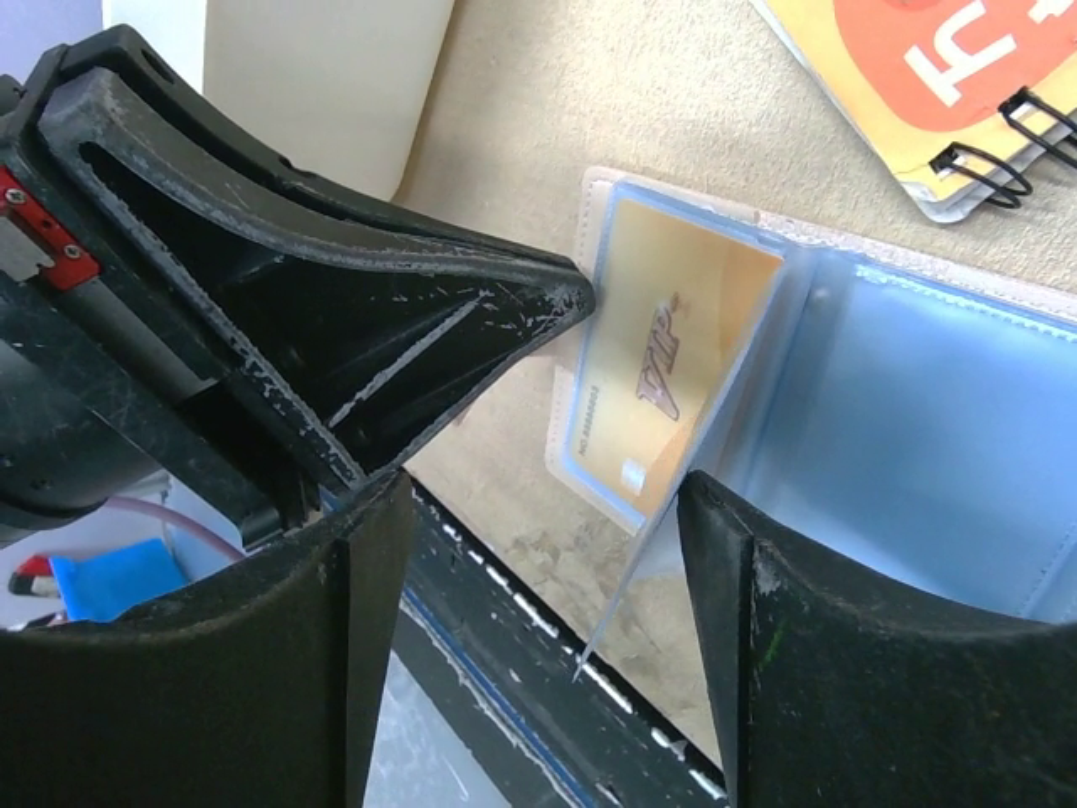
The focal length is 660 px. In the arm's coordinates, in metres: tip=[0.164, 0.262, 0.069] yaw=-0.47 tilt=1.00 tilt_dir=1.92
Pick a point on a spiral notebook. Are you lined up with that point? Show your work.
Spiral notebook: at (960, 88)
Where the gripper would land if it went straight down: (694, 433)
Gap right in the image ≈ 0.060 m
Gap up in the image ≈ 0.079 m
Image right, in the arm's axes = (cos(yaw), sin(yaw)) = (cos(-0.47), sin(-0.47)) = (0.892, -0.453)
Image up, in the arm's axes = (-sin(yaw), cos(yaw)) = (0.453, 0.892)
Move = gap right * image right + gap up * image up = 0.060 * (0.892, -0.453) + 0.079 * (0.453, 0.892) = (0.089, 0.043) m
Goal = tip + move = (0.164, 0.262) + (0.089, 0.043) = (0.253, 0.305) m
Distance to move = sqrt(0.089^2 + 0.043^2) = 0.099 m
Lined up (within 0.02 m)? 0.099 >= 0.02, so no
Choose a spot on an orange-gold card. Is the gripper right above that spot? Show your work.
Orange-gold card: at (685, 287)
Where the gripper would land if it went straight down: (694, 433)
Gap right in the image ≈ -0.003 m
Gap up in the image ≈ 0.040 m
Image right, in the arm's axes = (cos(yaw), sin(yaw)) = (cos(-0.47), sin(-0.47)) = (0.892, -0.453)
Image up, in the arm's axes = (-sin(yaw), cos(yaw)) = (0.453, 0.892)
Move = gap right * image right + gap up * image up = -0.003 * (0.892, -0.453) + 0.040 * (0.453, 0.892) = (0.015, 0.037) m
Goal = tip + move = (0.164, 0.262) + (0.015, 0.037) = (0.179, 0.299) m
Distance to move = sqrt(0.015^2 + 0.037^2) = 0.040 m
Lined up (within 0.02 m)? 0.040 >= 0.02, so no
